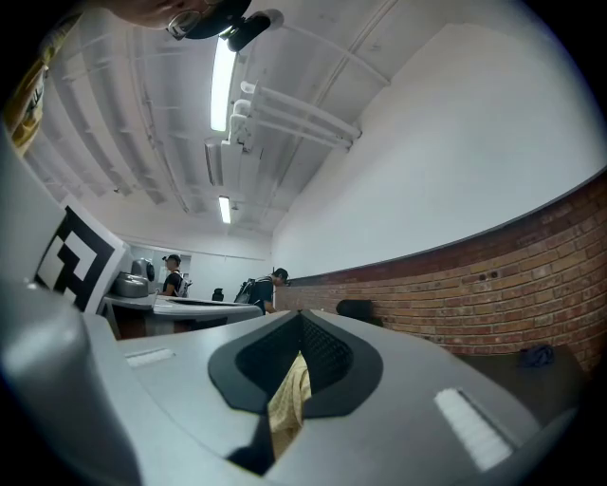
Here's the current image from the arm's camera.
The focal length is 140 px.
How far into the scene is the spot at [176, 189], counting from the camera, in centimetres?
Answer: ~285.2 cm
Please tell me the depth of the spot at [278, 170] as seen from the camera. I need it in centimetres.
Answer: ~245.3 cm
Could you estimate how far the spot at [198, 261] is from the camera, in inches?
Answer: ~145.2 in
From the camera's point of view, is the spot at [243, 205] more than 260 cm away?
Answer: yes
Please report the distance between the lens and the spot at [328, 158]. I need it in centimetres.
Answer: ~195.5 cm
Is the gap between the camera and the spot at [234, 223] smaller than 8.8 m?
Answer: yes
